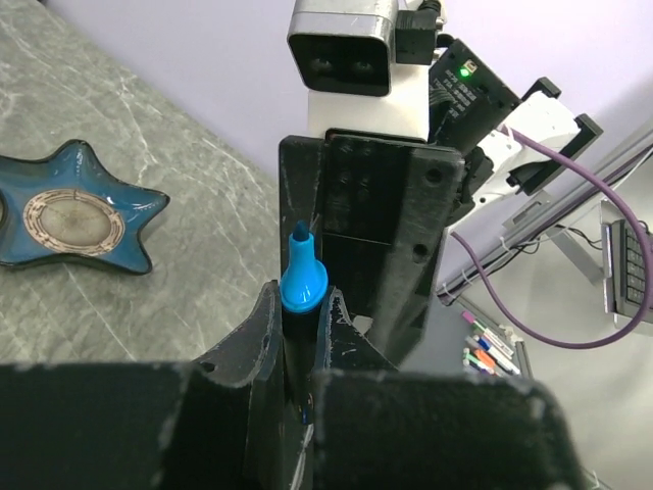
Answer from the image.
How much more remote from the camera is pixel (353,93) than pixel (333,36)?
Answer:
~1.3 inches
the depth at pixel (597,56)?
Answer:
~24.9 inches
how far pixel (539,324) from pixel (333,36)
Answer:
~42.0 inches
